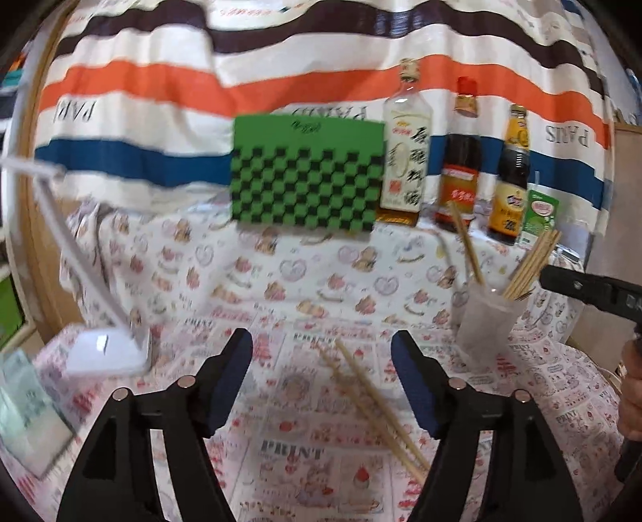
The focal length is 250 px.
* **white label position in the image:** [405, 149]
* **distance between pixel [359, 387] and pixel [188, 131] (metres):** 0.396
